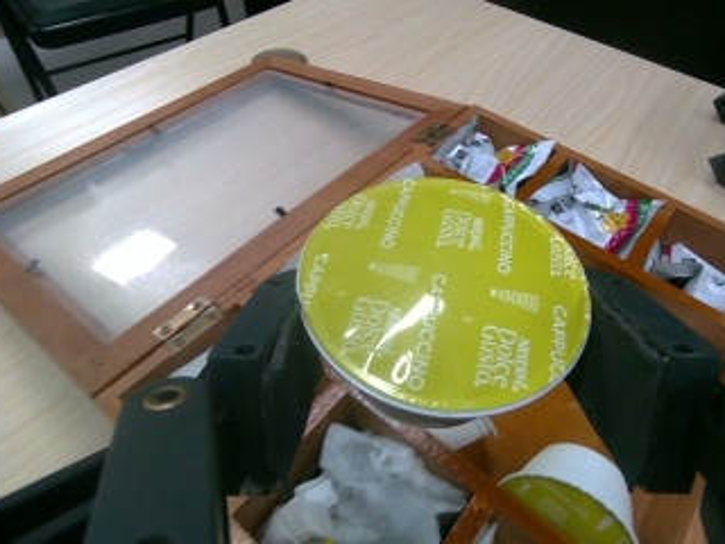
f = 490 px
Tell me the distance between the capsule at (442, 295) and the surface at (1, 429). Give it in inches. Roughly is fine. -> approx. 9 in
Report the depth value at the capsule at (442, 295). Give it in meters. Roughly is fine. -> approx. 0.09 m
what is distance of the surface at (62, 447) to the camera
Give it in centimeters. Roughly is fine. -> approx. 22 cm
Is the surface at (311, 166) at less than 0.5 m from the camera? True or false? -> true
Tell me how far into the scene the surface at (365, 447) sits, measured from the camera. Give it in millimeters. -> approx. 181 mm
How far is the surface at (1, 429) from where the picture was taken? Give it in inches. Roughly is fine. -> approx. 9 in
